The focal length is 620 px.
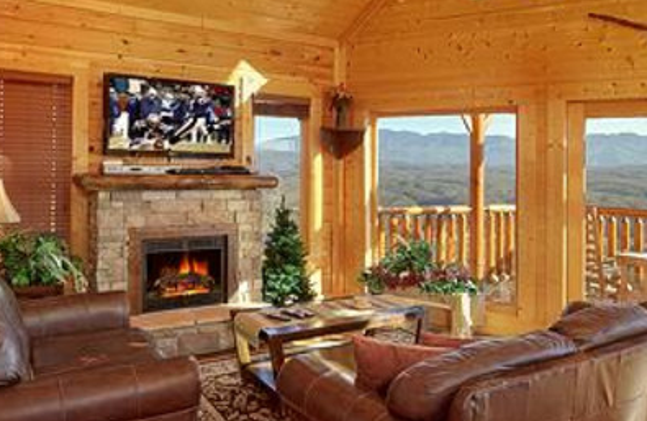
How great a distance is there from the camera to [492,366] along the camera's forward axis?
2111mm

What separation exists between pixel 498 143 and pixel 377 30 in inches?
71.0

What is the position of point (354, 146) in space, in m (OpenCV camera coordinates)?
(0.35, -0.71, 6.71)

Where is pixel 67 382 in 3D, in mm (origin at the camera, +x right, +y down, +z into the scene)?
(-991, 663, 2514)

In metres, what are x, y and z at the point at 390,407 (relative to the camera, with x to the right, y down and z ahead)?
(0.24, 0.67, 2.18)

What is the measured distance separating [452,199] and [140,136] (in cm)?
318

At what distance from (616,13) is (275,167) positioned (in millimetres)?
3599

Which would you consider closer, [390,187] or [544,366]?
[544,366]

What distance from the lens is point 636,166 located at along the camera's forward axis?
510 cm

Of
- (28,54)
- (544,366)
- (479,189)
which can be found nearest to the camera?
(544,366)

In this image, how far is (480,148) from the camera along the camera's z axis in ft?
20.1

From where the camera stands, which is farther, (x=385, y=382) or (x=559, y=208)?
(x=559, y=208)

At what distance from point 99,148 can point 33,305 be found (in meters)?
1.95

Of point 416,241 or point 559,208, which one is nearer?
point 559,208

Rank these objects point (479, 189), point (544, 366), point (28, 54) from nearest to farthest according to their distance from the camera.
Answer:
point (544, 366) → point (28, 54) → point (479, 189)

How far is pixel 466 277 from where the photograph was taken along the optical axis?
5.46m

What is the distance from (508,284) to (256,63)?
339 centimetres

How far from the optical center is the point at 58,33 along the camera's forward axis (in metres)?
5.26

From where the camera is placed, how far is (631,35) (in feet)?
16.1

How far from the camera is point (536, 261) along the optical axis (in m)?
5.54

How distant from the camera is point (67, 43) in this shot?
5305mm

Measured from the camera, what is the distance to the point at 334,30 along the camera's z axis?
6.66 metres

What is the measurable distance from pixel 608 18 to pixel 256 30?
3306mm
